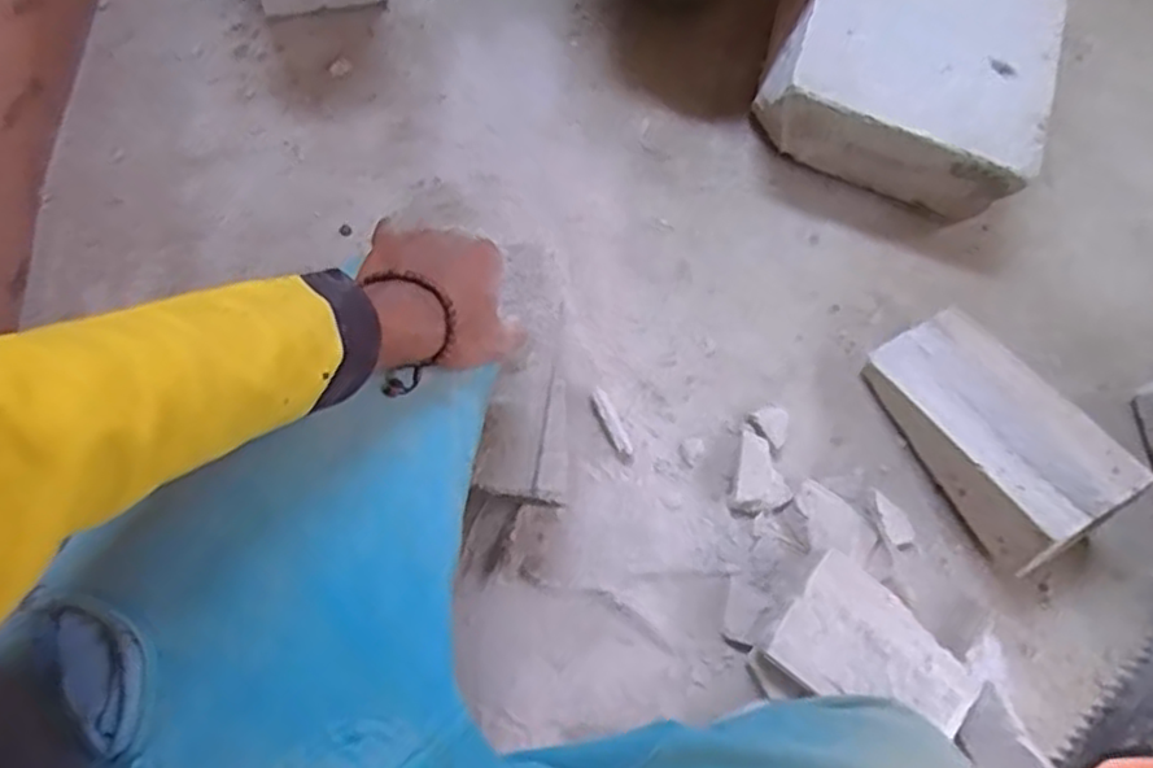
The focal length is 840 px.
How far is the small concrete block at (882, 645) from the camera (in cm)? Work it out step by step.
Endpoints: (791, 596), (959, 731)
Real span ≈ 16.9 cm
Apparent span = sqrt((959 - 791)^2 + (731 - 596)^2) = 216 px
Depth = focal length * real span / apparent span = 840 * 16.9 / 216 = 65.7 cm
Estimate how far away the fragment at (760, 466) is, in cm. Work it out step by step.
Endpoints: (747, 425), (747, 514)
Real span ≈ 7.5 cm
Apparent span = 514 - 425 = 89 px
Depth = focal length * real span / apparent span = 840 * 7.5 / 89 = 70.8 cm
